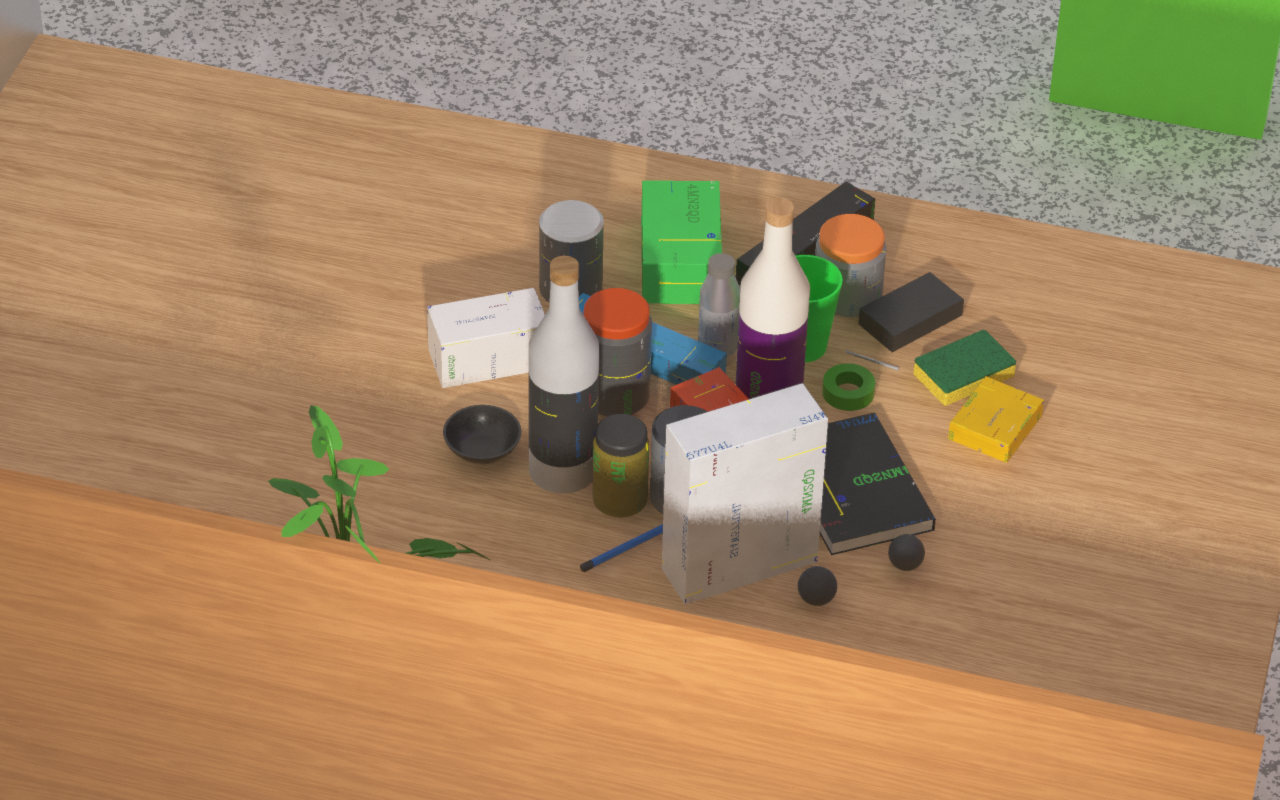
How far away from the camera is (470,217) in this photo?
173.30 inches

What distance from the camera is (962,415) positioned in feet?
13.541

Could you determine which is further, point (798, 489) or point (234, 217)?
point (234, 217)

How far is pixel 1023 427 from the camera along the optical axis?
4.117 m

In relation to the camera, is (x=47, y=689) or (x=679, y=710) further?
(x=47, y=689)

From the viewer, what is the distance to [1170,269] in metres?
4.357

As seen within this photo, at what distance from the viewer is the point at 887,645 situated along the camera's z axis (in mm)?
3906

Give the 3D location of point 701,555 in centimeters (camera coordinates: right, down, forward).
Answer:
(6.5, 16.5, 390.1)

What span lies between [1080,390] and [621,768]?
2.727 feet

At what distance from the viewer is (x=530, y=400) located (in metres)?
4.001

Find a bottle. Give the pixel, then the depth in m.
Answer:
[773,311], 4.014 m

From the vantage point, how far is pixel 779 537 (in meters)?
3.938

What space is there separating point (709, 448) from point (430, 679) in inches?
15.33

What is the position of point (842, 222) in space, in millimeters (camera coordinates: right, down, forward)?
(234, -205, 4257)

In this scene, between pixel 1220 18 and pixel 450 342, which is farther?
pixel 1220 18

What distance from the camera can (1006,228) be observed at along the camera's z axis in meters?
4.406

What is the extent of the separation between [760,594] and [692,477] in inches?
8.13

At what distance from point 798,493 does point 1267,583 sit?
0.526 meters
